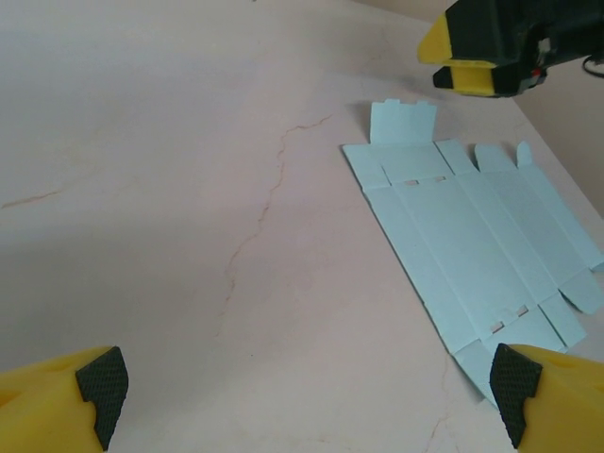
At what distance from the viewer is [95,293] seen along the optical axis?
0.184 metres

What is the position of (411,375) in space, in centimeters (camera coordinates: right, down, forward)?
(7.2, 9.9, 24.4)

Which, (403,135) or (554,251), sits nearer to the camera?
(403,135)

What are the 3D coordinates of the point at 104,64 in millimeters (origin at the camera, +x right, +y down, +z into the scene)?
(-139, -113, 257)

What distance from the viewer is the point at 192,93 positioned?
11.10 inches

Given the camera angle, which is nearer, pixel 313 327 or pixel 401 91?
pixel 313 327

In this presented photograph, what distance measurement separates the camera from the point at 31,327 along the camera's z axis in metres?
0.165

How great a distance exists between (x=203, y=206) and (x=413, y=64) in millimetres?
383

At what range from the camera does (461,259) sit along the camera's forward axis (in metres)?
0.328

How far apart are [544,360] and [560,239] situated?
1.414ft

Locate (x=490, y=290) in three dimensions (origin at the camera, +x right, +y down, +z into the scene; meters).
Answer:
(0.165, 0.057, 0.325)

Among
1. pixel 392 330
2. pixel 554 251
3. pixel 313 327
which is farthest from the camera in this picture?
pixel 554 251

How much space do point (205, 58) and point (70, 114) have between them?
0.411 feet

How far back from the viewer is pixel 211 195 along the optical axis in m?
0.243

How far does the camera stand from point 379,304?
0.262 metres

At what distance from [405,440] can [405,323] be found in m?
0.074

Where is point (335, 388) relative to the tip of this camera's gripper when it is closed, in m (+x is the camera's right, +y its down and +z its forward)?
(0.018, 0.060, 0.122)

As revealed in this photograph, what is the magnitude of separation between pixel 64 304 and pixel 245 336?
0.091 meters

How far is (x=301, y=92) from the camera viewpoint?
1.136 feet

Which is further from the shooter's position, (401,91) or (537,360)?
(401,91)

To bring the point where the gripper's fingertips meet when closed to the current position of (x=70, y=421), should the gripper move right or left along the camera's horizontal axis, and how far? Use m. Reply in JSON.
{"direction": "left", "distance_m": 0.048}

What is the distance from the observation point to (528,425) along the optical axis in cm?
8.0

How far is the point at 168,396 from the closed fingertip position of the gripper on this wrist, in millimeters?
115

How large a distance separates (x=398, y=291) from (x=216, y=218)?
14.3 cm

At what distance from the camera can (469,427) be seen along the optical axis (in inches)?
9.60

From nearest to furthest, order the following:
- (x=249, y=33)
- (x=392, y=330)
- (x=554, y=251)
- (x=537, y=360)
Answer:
(x=537, y=360)
(x=392, y=330)
(x=249, y=33)
(x=554, y=251)

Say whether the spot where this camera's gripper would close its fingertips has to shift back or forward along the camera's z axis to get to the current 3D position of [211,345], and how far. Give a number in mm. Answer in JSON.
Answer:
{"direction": "forward", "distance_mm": 103}
